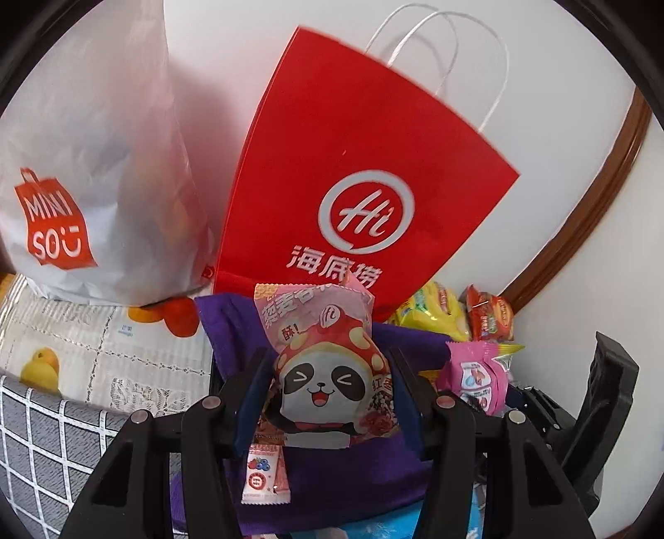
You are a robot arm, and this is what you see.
<question>Could you estimate how far the cartoon panda at (328, 372) is from the camera?</question>
<answer>3.8 in.</answer>
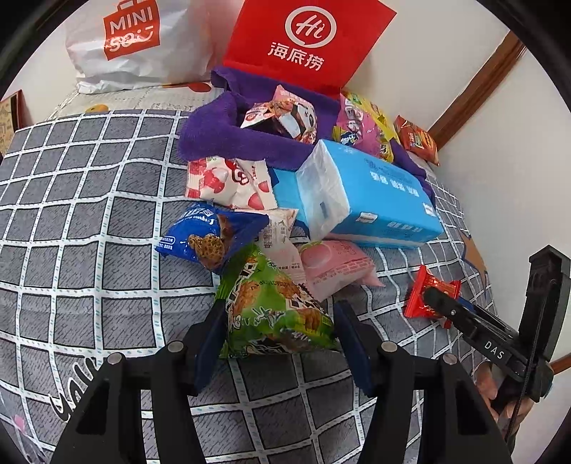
<question>Could you estimate how far the purple towel at (228, 139) is from the camera?</question>
<answer>6.8 in.</answer>
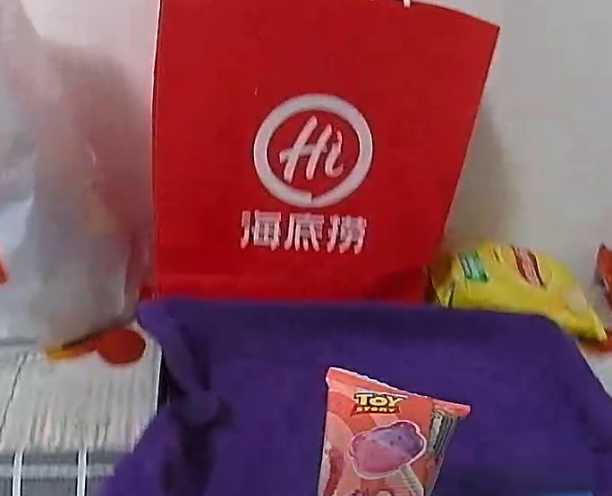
<question>Could you estimate how far the purple fuzzy pouch at (552, 418) is from the camera?</question>
<answer>15.2 in.</answer>
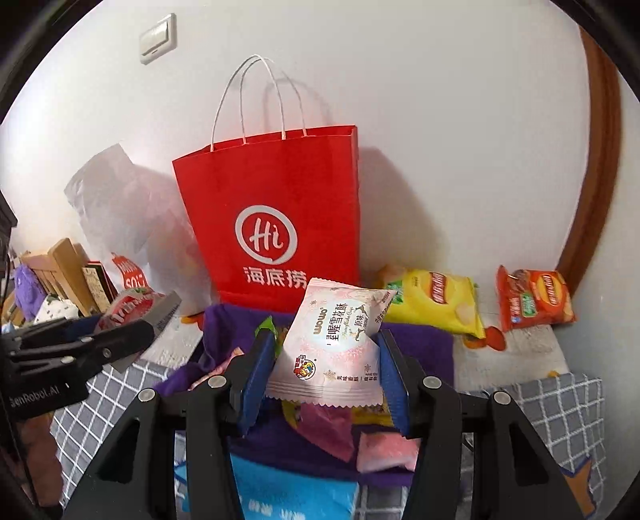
<question>Could you estimate how far the orange chip bag at (532, 296) is from the camera?</question>
<answer>12.6 in.</answer>
